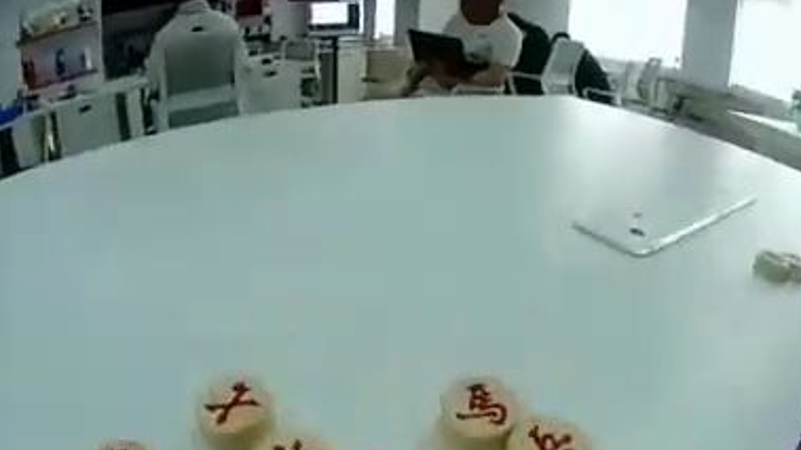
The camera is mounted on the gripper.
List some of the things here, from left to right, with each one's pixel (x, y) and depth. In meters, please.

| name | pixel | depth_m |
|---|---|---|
| white office chair | [197, 83] | 1.954 |
| computer monitor | [334, 17] | 2.625 |
| black laptop | [446, 51] | 1.943 |
| white office chair | [559, 72] | 3.158 |
| white office chair | [628, 79] | 3.972 |
| white office chair | [649, 89] | 3.893 |

